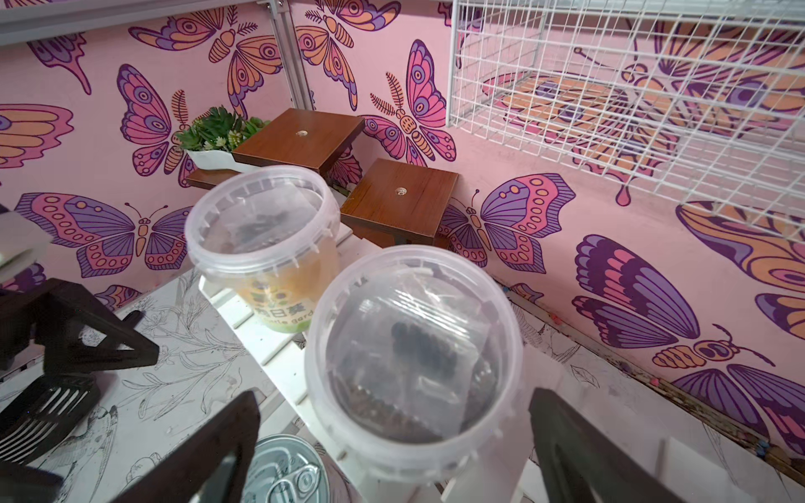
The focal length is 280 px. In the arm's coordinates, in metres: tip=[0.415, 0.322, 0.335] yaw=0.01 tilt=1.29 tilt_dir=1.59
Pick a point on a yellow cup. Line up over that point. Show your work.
Yellow cup: at (261, 234)
Going straight down, the gripper lands at: (397, 408)
Error right in the image ~ -0.062 m
Error up in the image ~ 0.063 m
Image right, in the arm's axes = (cos(yaw), sin(yaw)) = (cos(0.01), sin(0.01)) = (1.000, 0.010)
Image up, in the arm's axes = (-sin(yaw), cos(yaw)) = (-0.010, 1.000)
Move = error right * image right + error up * image up = -0.062 * (1.000, 0.010) + 0.063 * (-0.010, 1.000) = (-0.063, 0.062) m
Target = tip + move = (0.415, 0.322) + (-0.063, 0.062) = (0.352, 0.384) m
Distance to move = sqrt((-0.063)**2 + 0.062**2) = 0.088 m
Lined up before the move (within 0.02 m)? 0.088 >= 0.02, so no
